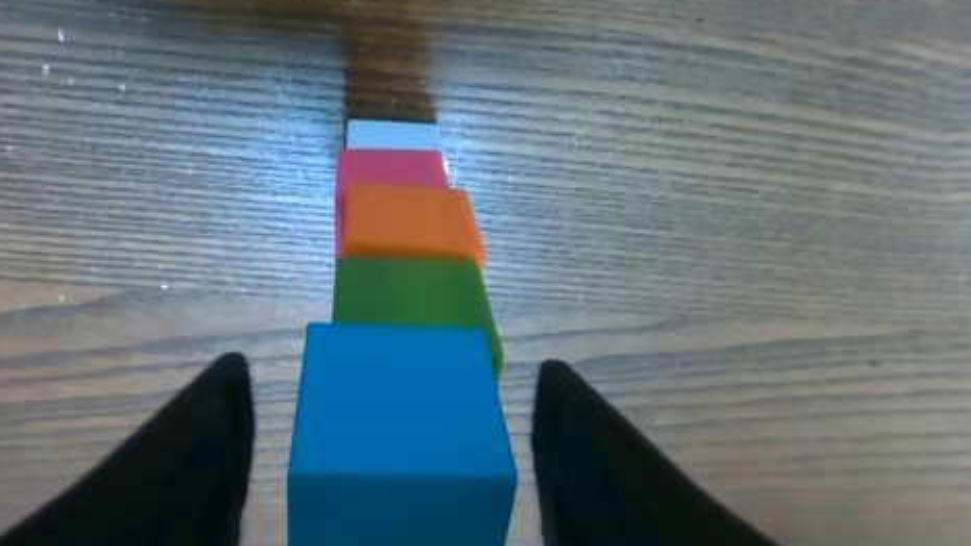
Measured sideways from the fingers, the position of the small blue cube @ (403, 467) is 2 mm right.
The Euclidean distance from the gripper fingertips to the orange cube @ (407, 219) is 38 mm.
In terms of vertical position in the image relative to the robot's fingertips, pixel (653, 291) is further up.
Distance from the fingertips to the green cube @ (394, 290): 18 mm.
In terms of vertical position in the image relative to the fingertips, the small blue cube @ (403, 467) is further down.
